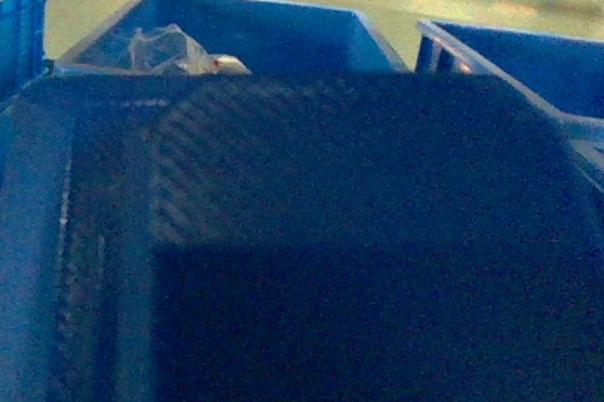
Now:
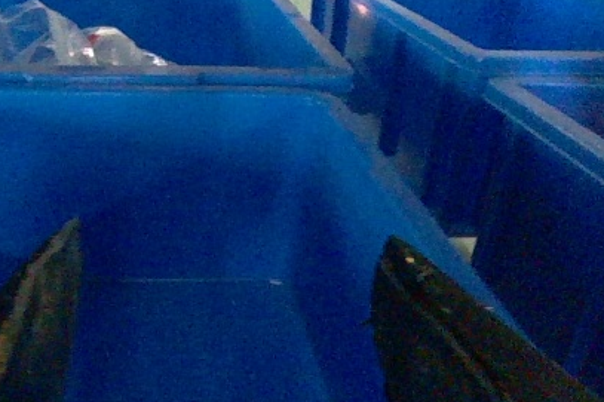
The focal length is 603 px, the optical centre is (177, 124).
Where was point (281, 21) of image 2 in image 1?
[385, 68]
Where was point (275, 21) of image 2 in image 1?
[380, 68]
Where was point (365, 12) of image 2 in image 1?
[466, 70]
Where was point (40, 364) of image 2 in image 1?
on the gripper
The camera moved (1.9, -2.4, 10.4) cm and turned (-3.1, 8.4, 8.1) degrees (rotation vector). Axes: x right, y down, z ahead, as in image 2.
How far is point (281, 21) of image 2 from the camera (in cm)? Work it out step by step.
In image 1: (385, 68)
Lens distortion: small
With the camera's turn undone = (385, 68) rotated by (3.1, -8.4, -8.1) degrees = (280, 16)
Shift in y = 16 - 21 = -5 px, too small to triangulate
Estimated depth: about 60.0 cm
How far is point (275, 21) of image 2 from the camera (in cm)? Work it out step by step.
In image 1: (380, 68)
Lens distortion: small
With the camera's turn undone = (380, 68) rotated by (3.1, -8.4, -8.1) degrees = (275, 16)
Shift in y = 16 - 21 = -5 px, too small to triangulate
Estimated depth: about 63.2 cm
